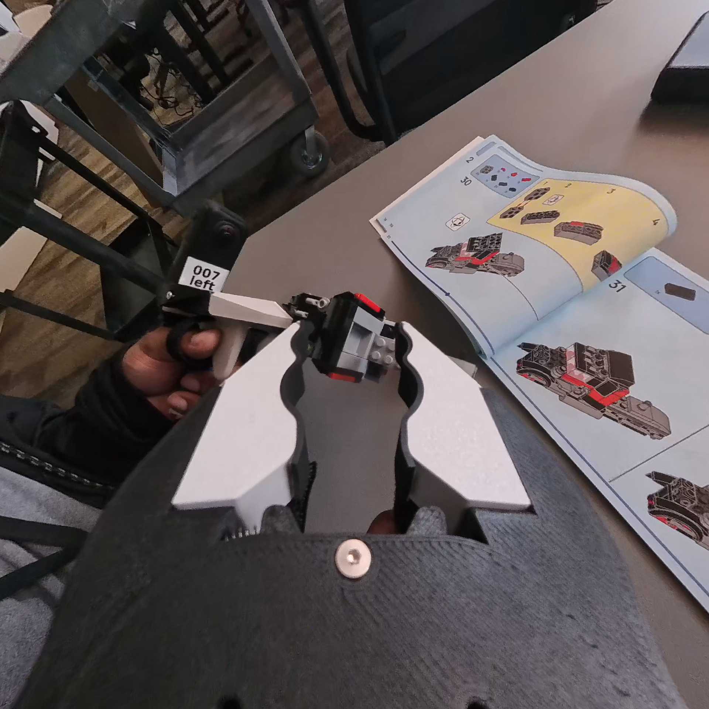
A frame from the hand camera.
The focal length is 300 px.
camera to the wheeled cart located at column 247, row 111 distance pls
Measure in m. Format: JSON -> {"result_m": 1.636}
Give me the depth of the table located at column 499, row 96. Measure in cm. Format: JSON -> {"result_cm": 28.3}
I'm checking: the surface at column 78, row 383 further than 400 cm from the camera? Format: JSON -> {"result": false}
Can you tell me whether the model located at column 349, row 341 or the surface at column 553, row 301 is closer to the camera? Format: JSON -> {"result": "model located at column 349, row 341"}
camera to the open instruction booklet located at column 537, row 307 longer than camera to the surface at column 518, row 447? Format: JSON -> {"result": true}
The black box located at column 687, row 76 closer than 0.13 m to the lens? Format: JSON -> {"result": false}
